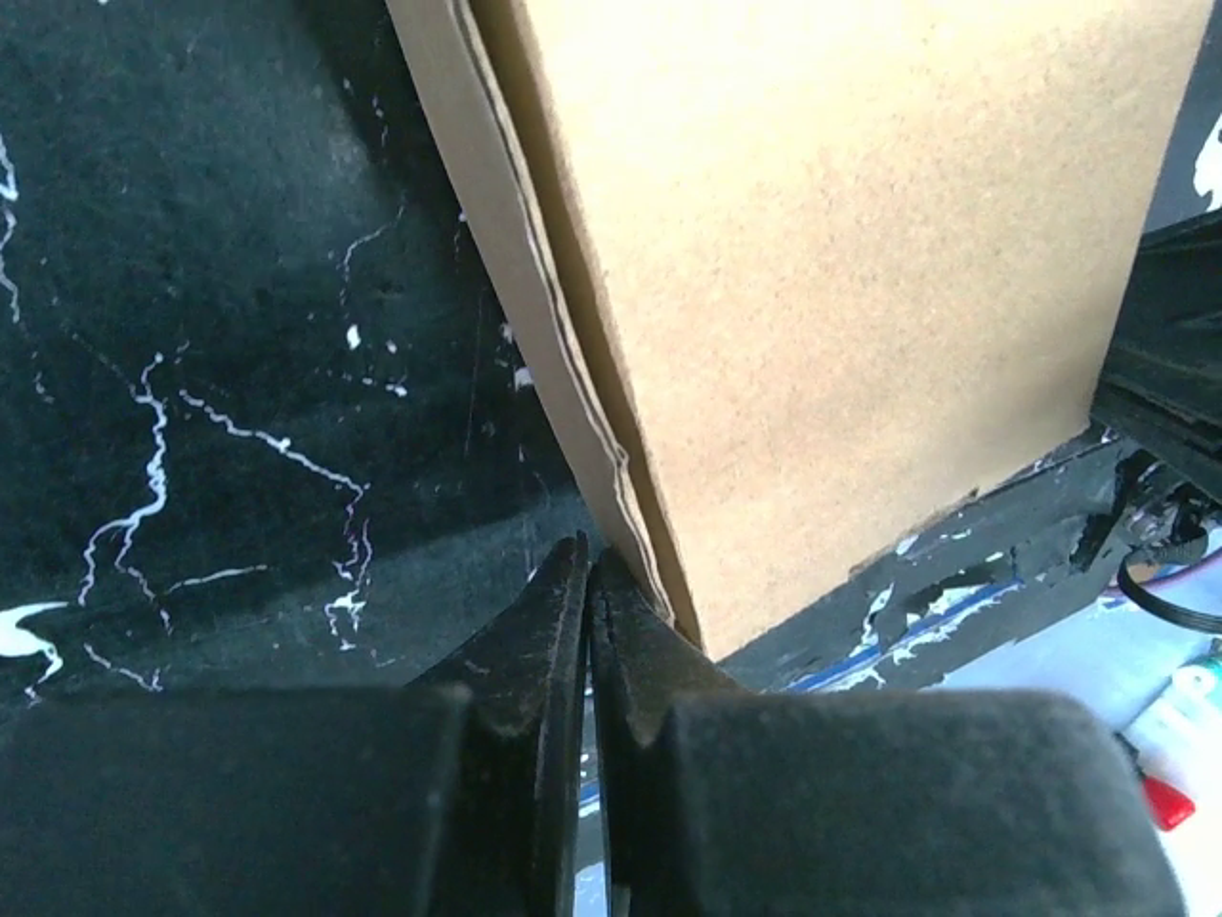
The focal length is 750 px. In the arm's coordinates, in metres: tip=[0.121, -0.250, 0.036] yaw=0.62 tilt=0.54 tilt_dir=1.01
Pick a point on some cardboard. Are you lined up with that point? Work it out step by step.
Cardboard: pixel (808, 247)
Going straight down, the gripper lands at: (543, 499)
Offset right in the image ≈ 0.014 m
Offset up in the image ≈ 0.073 m
Image right, in the arm's axes = (cos(yaw), sin(yaw)) = (cos(0.62), sin(0.62)) = (0.814, 0.581)
Image up, in the arm's axes = (-sin(yaw), cos(yaw)) = (-0.581, 0.814)
Move = offset right * image right + offset up * image up = 0.014 * (0.814, 0.581) + 0.073 * (-0.581, 0.814) = (-0.031, 0.068) m
New position = tip + move = (0.121, -0.250) + (-0.031, 0.068) = (0.090, -0.182) m
Length of the move = sqrt((-0.031)^2 + 0.068^2) = 0.075 m
Lined up (within 0.02 m)? 0.075 >= 0.02, so no
